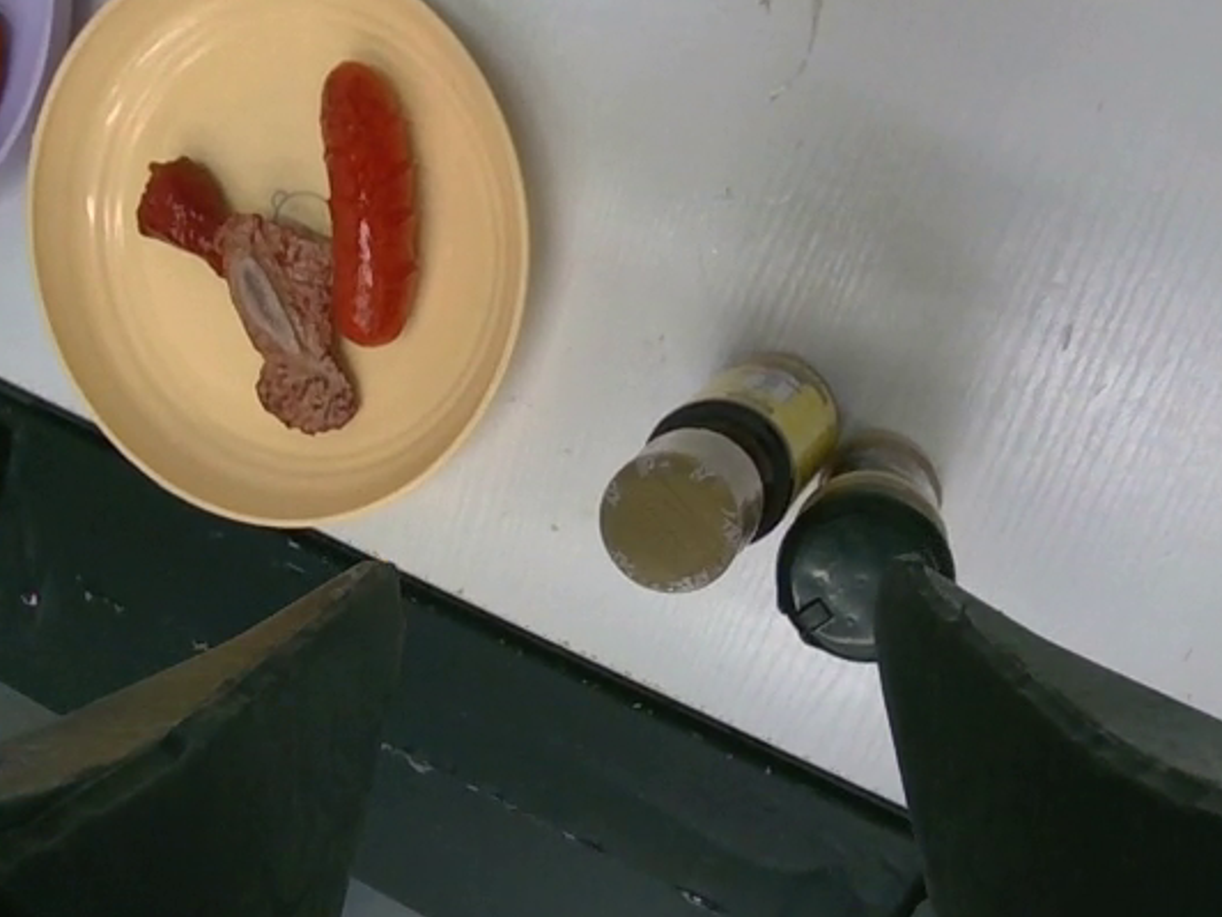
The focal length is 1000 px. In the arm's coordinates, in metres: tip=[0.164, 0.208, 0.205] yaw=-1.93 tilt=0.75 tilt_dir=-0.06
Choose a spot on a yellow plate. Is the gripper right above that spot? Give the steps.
Yellow plate: at (203, 58)
Going straight down, the gripper lands at: (695, 518)
Offset right in the picture ~ -0.214 m
Offset up in the picture ~ 0.125 m
Picture right, in the arm's axes = (cos(yaw), sin(yaw)) = (cos(-1.93), sin(-1.93)) = (-0.352, -0.936)
Picture up, in the arm's axes = (-sin(yaw), cos(yaw)) = (0.936, -0.352)
Move = offset right * picture right + offset up * picture up = -0.214 * (-0.352, -0.936) + 0.125 * (0.936, -0.352) = (0.192, 0.156) m
Goal = tip + move = (0.164, 0.208) + (0.192, 0.156) = (0.356, 0.364) m
Distance to move = sqrt(0.192**2 + 0.156**2) = 0.247 m
Lined up (within 0.02 m)? 0.247 >= 0.02, so no
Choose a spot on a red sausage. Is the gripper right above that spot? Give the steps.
Red sausage: at (364, 127)
Going straight down, the gripper lands at: (695, 518)
Offset right in the picture ~ -0.140 m
Offset up in the picture ~ 0.095 m
Picture right, in the arm's axes = (cos(yaw), sin(yaw)) = (cos(-1.93), sin(-1.93)) = (-0.352, -0.936)
Picture up, in the arm's axes = (-sin(yaw), cos(yaw)) = (0.936, -0.352)
Move = offset right * picture right + offset up * picture up = -0.140 * (-0.352, -0.936) + 0.095 * (0.936, -0.352) = (0.138, 0.098) m
Goal = tip + move = (0.164, 0.208) + (0.138, 0.098) = (0.302, 0.306) m
Distance to move = sqrt(0.138**2 + 0.098**2) = 0.169 m
Lined up (within 0.02 m)? 0.169 >= 0.02, so no
